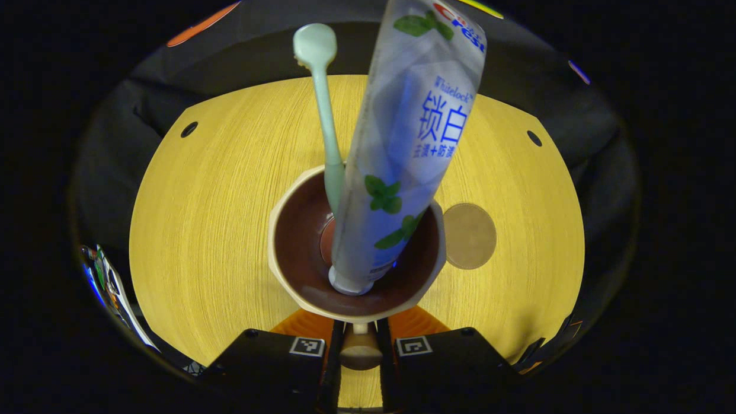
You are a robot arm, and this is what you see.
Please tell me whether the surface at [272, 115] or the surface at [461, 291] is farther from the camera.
surface at [272, 115]
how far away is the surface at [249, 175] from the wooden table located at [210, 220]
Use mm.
125
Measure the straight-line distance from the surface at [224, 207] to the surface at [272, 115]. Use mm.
241
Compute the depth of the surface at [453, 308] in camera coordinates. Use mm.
249
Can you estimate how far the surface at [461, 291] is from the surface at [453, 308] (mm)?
36
